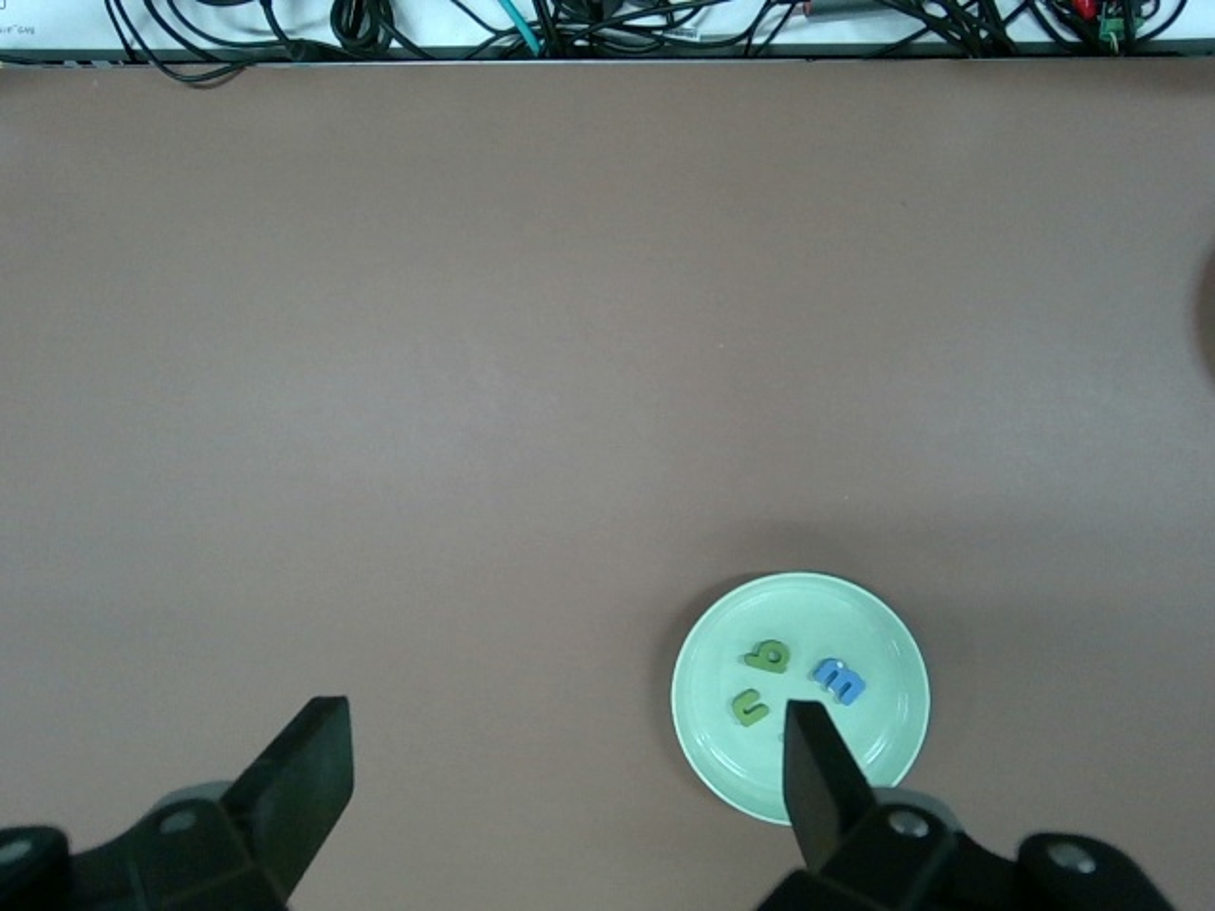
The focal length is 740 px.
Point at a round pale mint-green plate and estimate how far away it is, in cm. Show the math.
Pixel: (821, 615)
Edge pixels: (679, 734), (918, 649)
Size in pixels = √((918 − 679)² + (734 − 649)²) = 254 px
Real size ≈ 20.0 cm
Distance from the camera = focal length × real size ÷ size in pixels = 740 × 20.0 ÷ 254 = 58.3 cm
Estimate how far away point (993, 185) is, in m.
0.601
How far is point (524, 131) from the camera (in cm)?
61.9
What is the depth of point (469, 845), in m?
0.615
